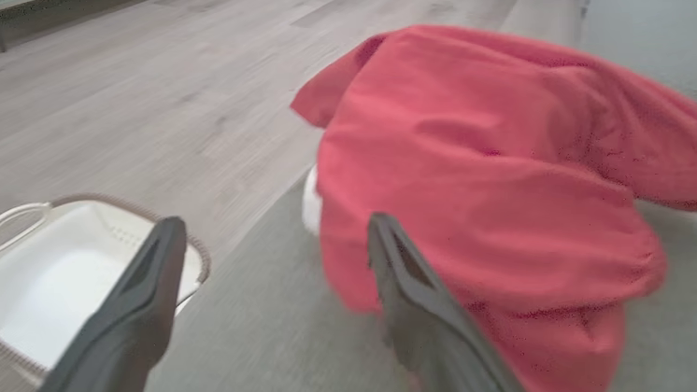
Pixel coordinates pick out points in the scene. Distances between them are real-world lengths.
the point at <61, 32> to the point at <103, 239> dist - 57.4 inches
the point at <562, 93> to the point at <62, 39> dist - 74.0 inches
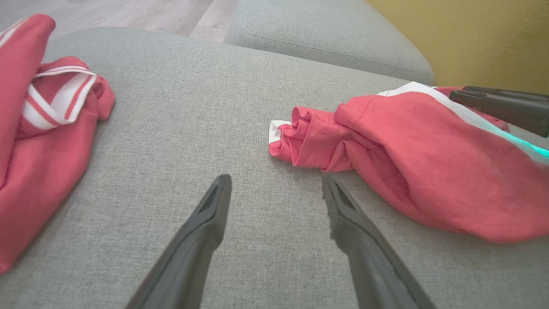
the point at <128, 185> to the point at <436, 253> dist - 9.0 inches
the point at <292, 219> to the point at <216, 202> dist - 3.6 inches
